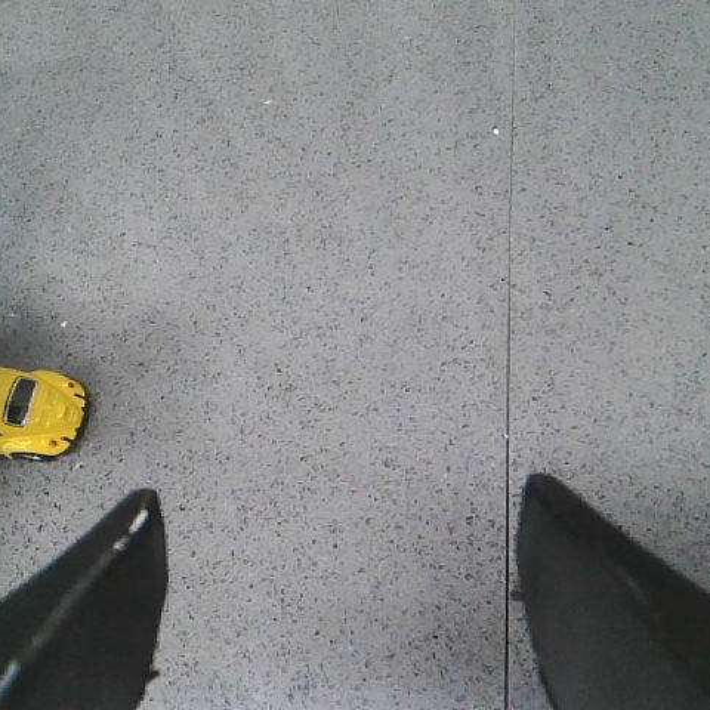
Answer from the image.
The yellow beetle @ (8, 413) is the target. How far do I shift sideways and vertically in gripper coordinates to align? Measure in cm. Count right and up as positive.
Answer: (-17.0, -9.4)
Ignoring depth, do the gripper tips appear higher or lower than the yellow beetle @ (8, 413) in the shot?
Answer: lower
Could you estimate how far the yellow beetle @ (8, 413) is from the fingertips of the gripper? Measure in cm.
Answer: 30.3
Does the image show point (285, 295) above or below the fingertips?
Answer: above
